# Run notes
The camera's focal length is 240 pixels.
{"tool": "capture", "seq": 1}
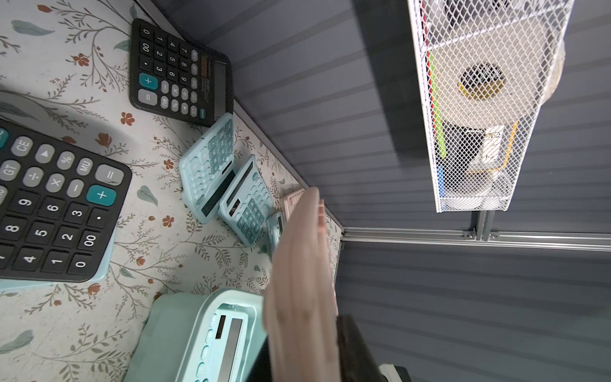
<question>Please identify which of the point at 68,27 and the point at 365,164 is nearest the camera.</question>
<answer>point at 68,27</answer>
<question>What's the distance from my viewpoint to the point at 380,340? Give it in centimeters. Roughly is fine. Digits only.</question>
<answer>73</answer>
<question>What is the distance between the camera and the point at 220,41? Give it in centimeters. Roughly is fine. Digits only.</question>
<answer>41</answer>
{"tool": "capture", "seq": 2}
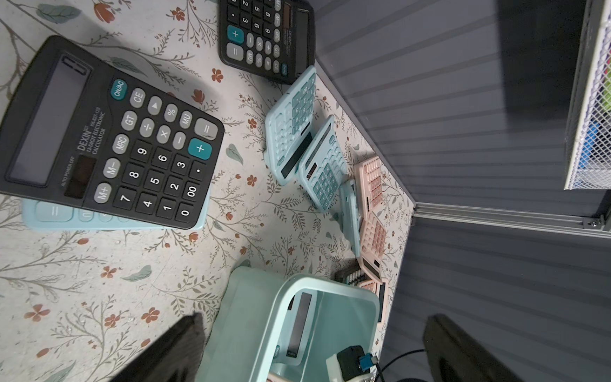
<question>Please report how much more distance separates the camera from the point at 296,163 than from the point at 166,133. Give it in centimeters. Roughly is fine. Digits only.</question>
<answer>18</answer>
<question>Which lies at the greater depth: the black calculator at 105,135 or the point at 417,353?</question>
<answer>point at 417,353</answer>
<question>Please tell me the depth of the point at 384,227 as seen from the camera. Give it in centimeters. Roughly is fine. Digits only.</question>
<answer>66</answer>
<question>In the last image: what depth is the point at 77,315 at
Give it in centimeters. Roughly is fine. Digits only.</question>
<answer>24</answer>
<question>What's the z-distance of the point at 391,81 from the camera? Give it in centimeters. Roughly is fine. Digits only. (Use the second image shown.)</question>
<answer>45</answer>
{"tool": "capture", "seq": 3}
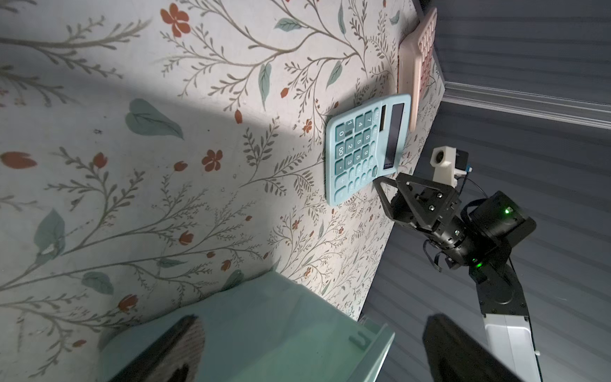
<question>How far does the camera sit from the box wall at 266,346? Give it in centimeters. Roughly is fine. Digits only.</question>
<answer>17</answer>
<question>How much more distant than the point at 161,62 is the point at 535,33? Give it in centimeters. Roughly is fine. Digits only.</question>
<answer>22</answer>
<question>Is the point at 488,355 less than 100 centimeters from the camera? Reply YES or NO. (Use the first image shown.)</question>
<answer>YES</answer>
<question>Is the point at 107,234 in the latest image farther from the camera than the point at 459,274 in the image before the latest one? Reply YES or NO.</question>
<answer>NO</answer>
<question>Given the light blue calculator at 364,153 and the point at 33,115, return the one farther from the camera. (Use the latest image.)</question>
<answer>light blue calculator at 364,153</answer>
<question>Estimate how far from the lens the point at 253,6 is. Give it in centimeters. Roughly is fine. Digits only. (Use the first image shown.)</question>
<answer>36</answer>
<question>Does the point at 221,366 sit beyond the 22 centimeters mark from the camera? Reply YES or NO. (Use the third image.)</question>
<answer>NO</answer>
